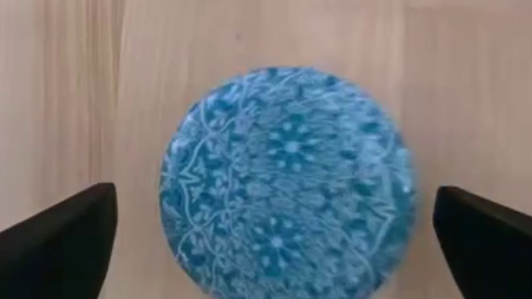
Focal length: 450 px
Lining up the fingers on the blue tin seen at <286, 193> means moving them 0.0 inches to the right and 0.2 inches up.
